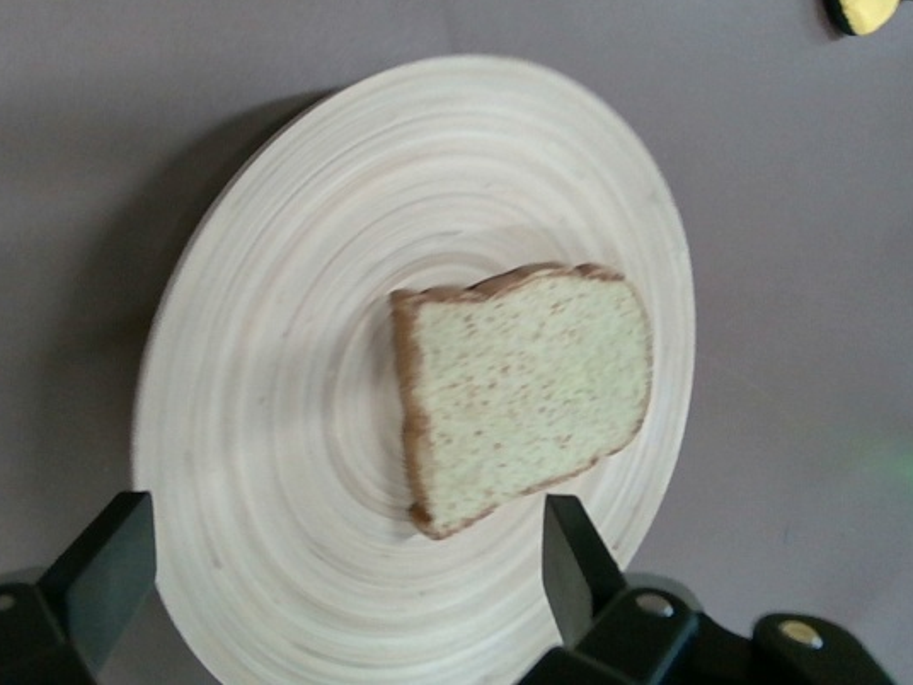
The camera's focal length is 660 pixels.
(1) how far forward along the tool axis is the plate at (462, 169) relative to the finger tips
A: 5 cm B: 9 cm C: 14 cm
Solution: C
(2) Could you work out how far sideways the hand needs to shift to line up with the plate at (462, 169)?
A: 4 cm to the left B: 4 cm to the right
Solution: B
